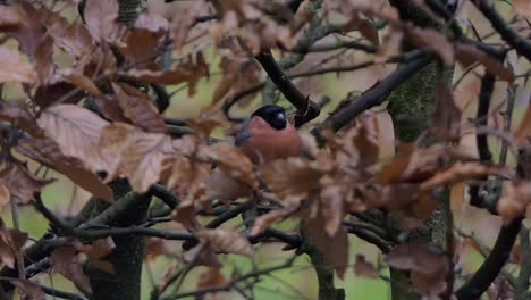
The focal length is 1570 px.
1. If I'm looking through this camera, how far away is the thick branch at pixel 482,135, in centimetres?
129.5 cm
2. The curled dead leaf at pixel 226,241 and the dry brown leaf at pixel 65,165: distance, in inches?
6.2 in
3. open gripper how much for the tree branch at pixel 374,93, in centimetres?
1.7 cm
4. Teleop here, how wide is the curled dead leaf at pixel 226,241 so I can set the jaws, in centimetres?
1.9 cm
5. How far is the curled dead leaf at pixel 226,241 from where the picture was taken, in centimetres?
132.3 cm
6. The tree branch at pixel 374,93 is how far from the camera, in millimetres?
1464 mm
